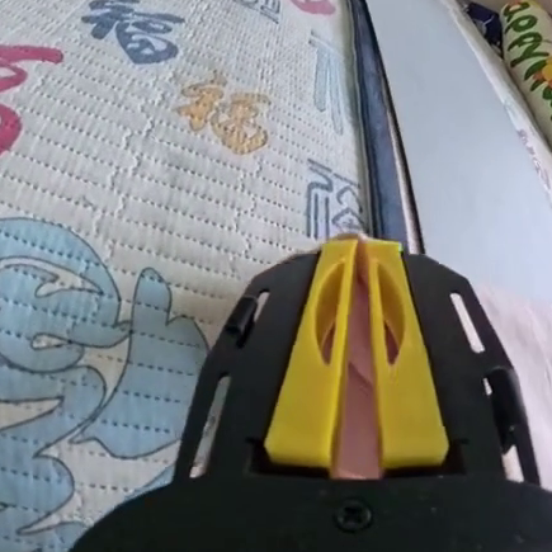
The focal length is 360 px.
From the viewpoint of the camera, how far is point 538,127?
146.8 centimetres

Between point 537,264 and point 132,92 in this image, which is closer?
point 132,92

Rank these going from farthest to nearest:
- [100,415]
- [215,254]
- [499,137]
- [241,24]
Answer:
[499,137] > [241,24] > [215,254] > [100,415]

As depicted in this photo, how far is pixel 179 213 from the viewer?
0.28 metres

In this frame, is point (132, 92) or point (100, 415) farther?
point (132, 92)

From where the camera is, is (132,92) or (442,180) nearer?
(132,92)

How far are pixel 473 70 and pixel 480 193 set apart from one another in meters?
0.75

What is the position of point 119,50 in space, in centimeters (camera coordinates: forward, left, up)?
(30.4, 17.1, 21.7)

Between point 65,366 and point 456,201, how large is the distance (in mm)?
496

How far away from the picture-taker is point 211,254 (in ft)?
0.94

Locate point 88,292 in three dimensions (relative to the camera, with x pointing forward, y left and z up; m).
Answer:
(0.231, 0.128, -0.013)

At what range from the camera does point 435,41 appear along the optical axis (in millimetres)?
826

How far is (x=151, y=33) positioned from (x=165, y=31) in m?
0.02

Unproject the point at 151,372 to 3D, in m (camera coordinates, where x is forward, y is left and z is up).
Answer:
(0.233, 0.085, -0.064)

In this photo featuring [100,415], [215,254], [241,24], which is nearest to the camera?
[100,415]

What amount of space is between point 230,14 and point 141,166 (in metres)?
0.29

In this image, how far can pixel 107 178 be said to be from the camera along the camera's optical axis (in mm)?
263

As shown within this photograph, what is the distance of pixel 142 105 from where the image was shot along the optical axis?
0.973 feet

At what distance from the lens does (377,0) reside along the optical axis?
71.6 cm

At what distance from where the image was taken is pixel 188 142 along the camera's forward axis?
0.31 metres

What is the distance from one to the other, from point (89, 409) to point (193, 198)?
0.580ft

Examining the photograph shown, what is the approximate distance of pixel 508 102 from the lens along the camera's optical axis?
116.4cm

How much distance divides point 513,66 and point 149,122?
2.44 metres
